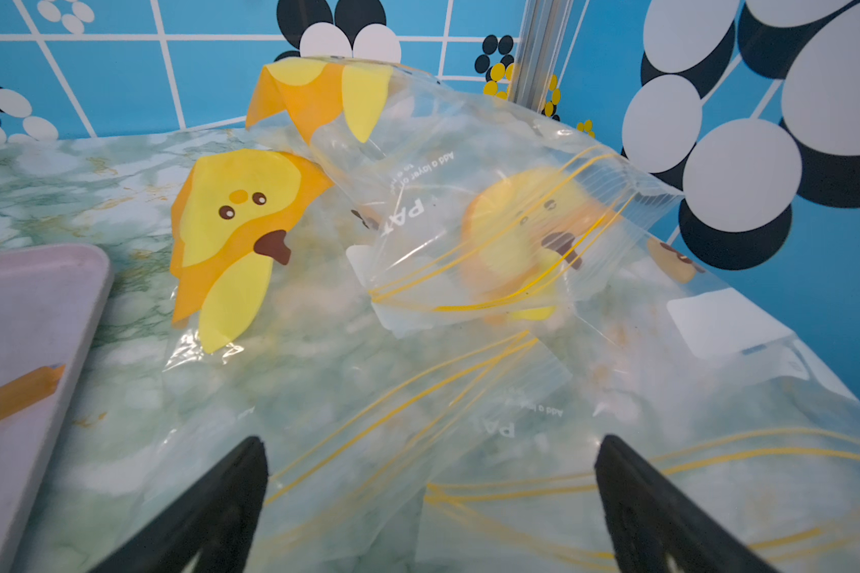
Question: Ignoring left-right and up-down, how far ahead of the fingers along the tool axis is the ziploc bag at x=795, y=491 (centimetres)? Round it. Write numbers in words.
Answer: Four centimetres.

Question: Up or down in the image to point at the ziploc bag at x=795, y=491?
Answer: Down.

Question: Tell me how much farther the gripper must advance to line up with the lilac tray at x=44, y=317. (in centimetres) Round it. Write numbers in words.
Answer: Nine centimetres.

Question: Is the gripper currently to the right of the lilac tray, so that it must move left? Return a boolean.
Answer: True

Question: can u tell if the ziploc bag at x=795, y=491 is left or right of gripper
Answer: Right.

